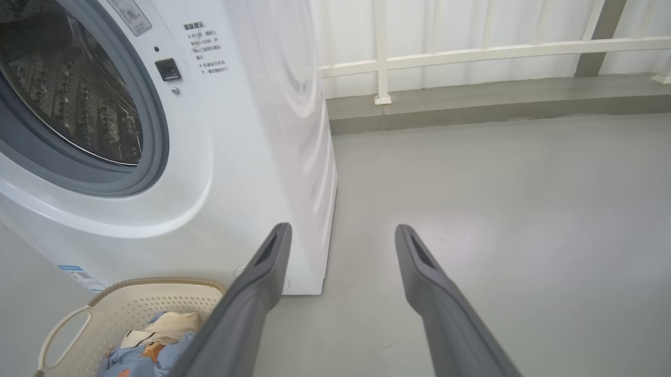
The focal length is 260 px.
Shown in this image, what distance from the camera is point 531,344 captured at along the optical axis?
15.96 inches

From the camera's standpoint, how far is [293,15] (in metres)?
0.41

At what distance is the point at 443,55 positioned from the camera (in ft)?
3.31

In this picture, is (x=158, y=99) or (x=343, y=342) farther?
(x=343, y=342)

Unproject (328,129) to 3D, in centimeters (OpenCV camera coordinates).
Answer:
(-1.7, -15.3, 69.1)

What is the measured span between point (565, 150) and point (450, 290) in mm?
999

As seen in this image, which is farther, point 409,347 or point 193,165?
point 409,347

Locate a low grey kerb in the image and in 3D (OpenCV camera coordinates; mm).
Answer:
(474, 103), at (535, -329, 1010)

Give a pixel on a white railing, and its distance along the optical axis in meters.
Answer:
(474, 53), 0.990 meters

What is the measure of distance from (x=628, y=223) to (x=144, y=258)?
0.99m

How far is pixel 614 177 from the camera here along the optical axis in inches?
26.24

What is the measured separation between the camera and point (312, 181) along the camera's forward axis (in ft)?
1.63

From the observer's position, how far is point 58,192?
1.341 ft

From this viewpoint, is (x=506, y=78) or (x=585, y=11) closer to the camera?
(x=585, y=11)

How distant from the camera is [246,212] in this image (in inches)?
14.97

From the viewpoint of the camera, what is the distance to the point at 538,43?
3.080ft

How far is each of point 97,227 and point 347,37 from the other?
101.7 centimetres

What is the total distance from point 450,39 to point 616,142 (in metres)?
0.66

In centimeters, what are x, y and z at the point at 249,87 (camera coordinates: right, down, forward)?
(-8.9, -10.5, 27.1)
